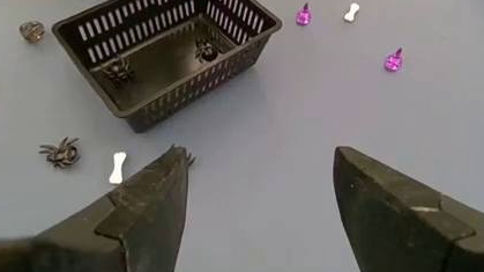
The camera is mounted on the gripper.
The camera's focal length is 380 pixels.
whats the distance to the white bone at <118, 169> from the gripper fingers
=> 0.199m
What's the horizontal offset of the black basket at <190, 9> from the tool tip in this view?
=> left: 0.047m
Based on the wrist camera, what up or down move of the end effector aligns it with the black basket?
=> up: 0.010m
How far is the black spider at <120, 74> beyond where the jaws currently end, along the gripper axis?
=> 0.227m
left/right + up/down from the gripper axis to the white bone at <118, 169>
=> left: 0.092m, down: 0.091m
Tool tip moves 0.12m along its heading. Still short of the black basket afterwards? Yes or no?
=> yes
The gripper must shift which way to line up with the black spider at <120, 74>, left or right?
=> left
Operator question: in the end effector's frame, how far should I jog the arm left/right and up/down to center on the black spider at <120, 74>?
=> left: 0.105m, down: 0.039m
